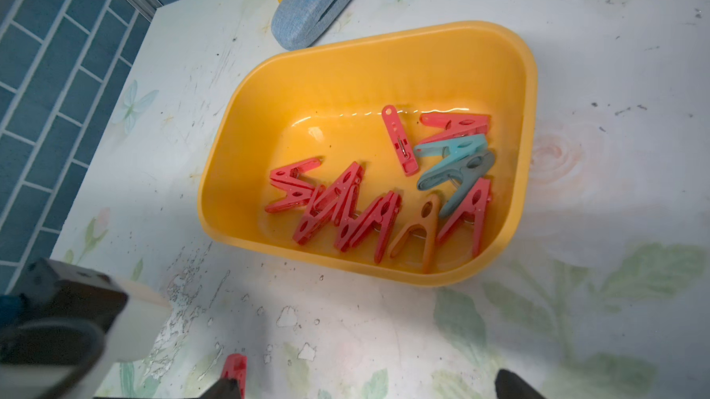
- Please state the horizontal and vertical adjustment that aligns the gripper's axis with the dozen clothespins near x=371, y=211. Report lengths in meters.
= 0.009 to the right / 0.001 up
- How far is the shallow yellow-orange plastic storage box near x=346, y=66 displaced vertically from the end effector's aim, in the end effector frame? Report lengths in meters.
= 0.105 up
